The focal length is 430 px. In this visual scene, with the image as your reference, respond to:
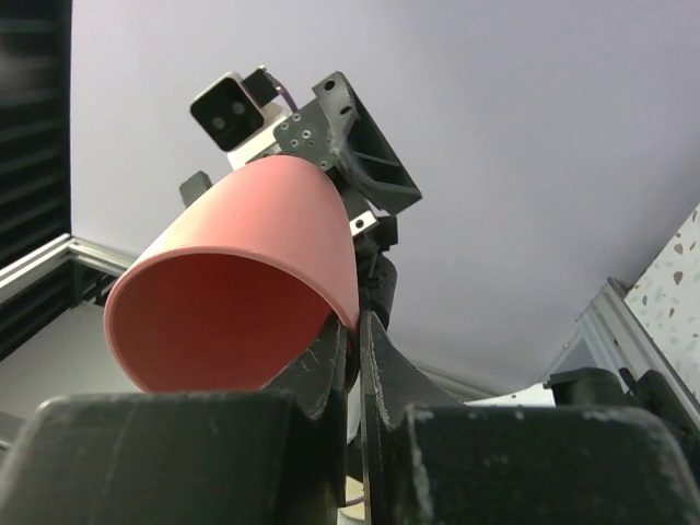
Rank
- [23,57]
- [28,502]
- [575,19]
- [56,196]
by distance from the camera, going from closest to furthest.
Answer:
[28,502]
[575,19]
[23,57]
[56,196]

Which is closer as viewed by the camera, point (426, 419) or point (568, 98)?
point (426, 419)

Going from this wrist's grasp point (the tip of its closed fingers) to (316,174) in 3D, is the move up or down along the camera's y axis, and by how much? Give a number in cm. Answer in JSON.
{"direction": "up", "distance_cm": 6.0}

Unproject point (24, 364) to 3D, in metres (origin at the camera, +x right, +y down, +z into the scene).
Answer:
(-2.080, 0.595, 2.645)

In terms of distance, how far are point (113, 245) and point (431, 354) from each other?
644 millimetres

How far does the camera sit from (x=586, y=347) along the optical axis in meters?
0.695

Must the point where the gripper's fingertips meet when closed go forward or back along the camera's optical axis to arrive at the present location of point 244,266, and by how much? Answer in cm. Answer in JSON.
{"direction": "forward", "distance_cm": 4.5}

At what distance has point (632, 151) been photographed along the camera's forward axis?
23.23 inches

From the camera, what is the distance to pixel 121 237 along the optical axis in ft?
2.628

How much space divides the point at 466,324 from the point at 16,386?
2.912 meters

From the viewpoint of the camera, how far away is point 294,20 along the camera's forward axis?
574mm

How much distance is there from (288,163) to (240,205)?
5.8 cm

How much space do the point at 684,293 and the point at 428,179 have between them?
1.213ft

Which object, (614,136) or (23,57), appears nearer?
(614,136)

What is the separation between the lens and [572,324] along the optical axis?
2.456ft

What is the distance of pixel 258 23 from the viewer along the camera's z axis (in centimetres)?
58.3

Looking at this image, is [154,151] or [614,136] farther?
[154,151]

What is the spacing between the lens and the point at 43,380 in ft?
8.608

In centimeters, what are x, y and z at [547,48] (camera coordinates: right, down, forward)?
(24.1, -28.2, 54.4)

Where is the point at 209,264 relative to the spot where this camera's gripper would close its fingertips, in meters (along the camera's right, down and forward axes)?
(-0.060, -0.020, 0.027)

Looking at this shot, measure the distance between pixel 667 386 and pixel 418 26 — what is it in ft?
1.784

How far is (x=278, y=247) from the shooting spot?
11.9 cm

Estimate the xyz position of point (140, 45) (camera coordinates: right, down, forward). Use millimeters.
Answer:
(-319, -327, 621)

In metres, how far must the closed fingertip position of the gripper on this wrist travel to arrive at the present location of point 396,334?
0.681

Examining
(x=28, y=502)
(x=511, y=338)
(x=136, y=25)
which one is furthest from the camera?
(x=511, y=338)

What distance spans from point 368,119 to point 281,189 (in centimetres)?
12.9

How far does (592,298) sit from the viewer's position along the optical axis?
0.718 meters
